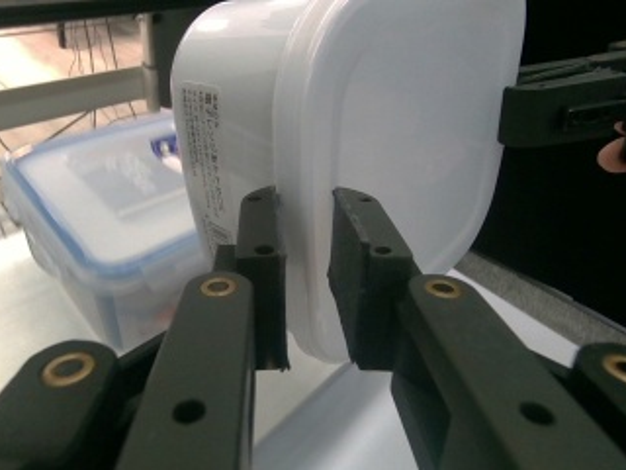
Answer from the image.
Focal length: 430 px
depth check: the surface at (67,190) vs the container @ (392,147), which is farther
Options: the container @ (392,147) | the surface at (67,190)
the surface at (67,190)
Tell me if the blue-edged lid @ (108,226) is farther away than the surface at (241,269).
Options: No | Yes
Yes
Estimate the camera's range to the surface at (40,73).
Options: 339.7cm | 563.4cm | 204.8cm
204.8cm
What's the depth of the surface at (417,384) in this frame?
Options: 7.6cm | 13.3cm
7.6cm
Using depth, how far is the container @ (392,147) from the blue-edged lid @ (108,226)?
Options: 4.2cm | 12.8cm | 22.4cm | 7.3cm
12.8cm
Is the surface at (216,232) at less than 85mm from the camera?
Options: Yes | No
No
